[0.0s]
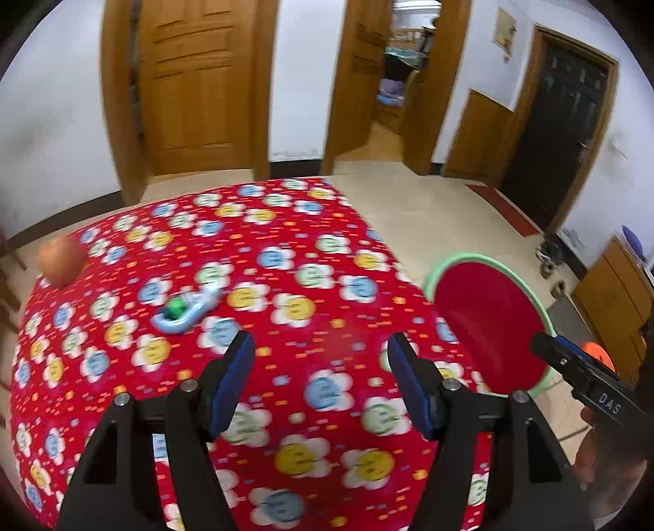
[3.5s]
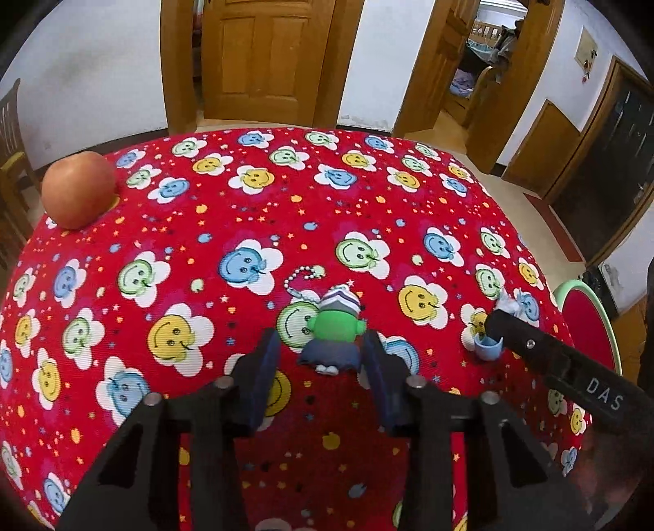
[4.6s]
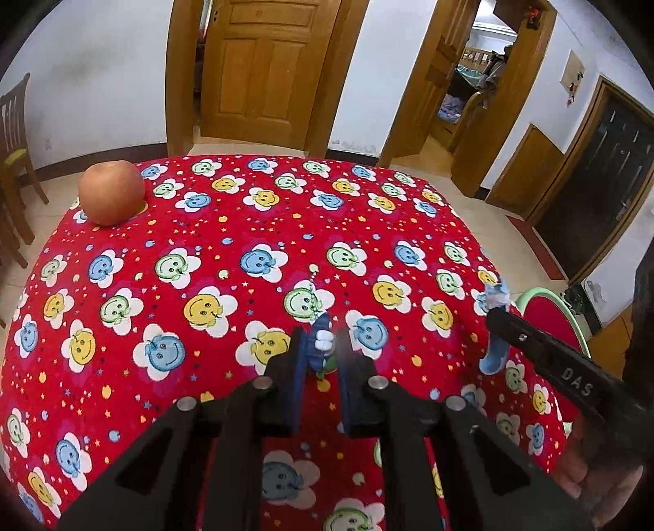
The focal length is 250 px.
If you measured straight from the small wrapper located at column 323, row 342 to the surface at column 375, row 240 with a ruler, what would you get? 15.3 centimetres
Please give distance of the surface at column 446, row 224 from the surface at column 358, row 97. 122.3 centimetres
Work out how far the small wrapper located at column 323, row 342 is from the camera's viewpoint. 11.6 centimetres
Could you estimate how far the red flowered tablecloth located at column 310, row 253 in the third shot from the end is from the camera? 29.3 centimetres
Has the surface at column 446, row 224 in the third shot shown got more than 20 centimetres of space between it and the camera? yes
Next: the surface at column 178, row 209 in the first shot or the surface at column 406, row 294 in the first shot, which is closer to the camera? the surface at column 406, row 294 in the first shot
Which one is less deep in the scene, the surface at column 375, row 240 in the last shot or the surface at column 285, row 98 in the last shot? the surface at column 375, row 240 in the last shot
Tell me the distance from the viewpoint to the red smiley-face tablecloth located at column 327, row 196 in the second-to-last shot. 19.2 centimetres
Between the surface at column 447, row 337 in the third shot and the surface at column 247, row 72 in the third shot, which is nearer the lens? the surface at column 447, row 337 in the third shot
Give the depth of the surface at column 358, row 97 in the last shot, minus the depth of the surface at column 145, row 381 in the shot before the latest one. 104.8 centimetres
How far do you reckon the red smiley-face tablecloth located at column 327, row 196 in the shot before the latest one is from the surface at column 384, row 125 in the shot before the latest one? 141.2 centimetres
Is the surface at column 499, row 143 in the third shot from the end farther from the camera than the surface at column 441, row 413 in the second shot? yes
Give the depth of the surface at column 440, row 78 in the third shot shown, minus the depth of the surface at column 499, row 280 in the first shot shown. 107.5 centimetres
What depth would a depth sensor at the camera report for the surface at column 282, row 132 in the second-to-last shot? 24.7 centimetres
